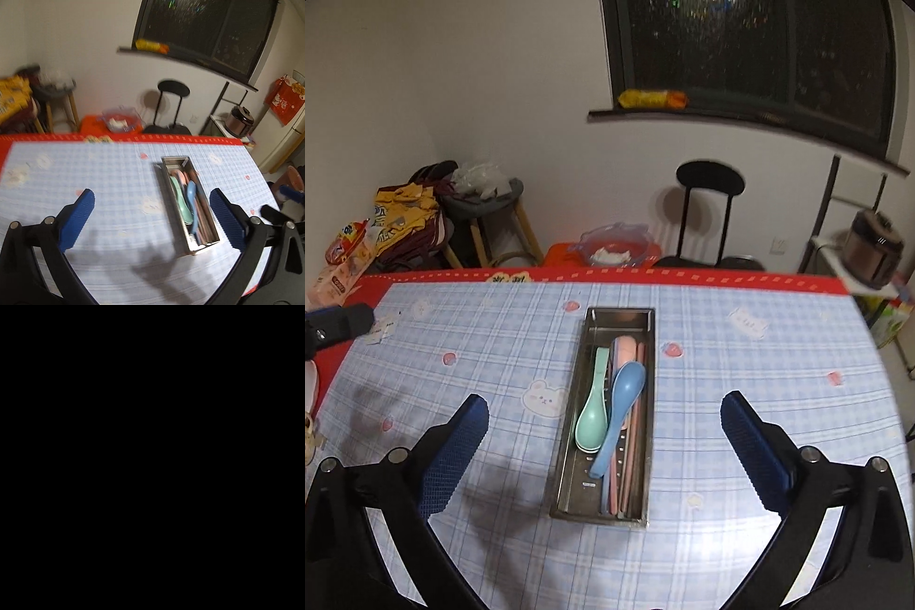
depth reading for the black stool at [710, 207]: 115.2 cm
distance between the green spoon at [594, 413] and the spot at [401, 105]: 135.9 cm
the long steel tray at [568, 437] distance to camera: 28.6 cm
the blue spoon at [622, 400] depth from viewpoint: 32.5 cm
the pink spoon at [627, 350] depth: 38.5 cm
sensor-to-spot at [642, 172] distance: 108.0 cm
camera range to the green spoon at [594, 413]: 32.2 cm
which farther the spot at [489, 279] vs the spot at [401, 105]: the spot at [401, 105]
